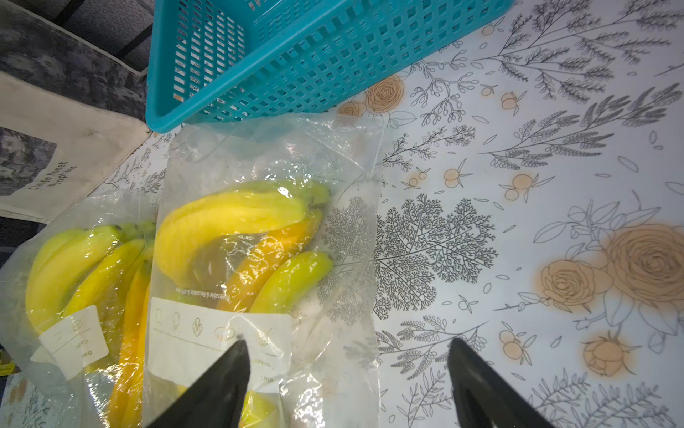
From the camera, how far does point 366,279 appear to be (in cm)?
20.9

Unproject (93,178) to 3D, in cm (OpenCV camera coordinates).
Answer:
(-49.8, -6.8, 47.3)

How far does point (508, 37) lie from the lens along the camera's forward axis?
0.20 metres

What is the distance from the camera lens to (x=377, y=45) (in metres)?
0.20

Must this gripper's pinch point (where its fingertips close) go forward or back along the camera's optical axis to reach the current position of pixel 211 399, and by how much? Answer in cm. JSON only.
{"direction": "back", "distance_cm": 2.6}

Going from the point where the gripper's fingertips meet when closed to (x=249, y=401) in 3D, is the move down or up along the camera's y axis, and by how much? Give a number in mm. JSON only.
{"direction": "down", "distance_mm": 71}

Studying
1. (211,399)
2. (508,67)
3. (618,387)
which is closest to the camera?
(211,399)

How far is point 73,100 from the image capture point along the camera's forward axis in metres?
0.36

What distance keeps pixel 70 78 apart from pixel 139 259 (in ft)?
0.99

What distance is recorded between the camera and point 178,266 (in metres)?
0.18

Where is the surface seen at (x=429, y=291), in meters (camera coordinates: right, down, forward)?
(0.065, 0.054, 0.186)

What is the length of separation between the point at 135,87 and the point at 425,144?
0.55 metres

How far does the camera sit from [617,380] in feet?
0.44

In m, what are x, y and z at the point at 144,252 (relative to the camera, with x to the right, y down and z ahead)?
(-0.268, 0.046, 0.319)

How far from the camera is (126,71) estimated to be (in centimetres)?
45.3

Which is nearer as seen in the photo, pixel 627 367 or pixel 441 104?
pixel 627 367

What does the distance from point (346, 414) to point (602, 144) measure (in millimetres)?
260

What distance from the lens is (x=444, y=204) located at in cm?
19.4

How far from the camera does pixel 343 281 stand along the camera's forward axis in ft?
0.71

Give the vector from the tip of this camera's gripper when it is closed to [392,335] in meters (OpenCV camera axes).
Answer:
(0.037, 0.038, 0.095)

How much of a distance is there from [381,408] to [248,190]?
0.604ft

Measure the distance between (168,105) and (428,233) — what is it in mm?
260

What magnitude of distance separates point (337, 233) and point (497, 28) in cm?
21.7

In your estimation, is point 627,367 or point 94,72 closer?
point 627,367

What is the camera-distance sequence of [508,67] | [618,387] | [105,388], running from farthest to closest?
[105,388] > [508,67] > [618,387]

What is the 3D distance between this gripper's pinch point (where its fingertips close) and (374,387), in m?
0.12

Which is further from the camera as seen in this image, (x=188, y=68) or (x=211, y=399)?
(x=188, y=68)
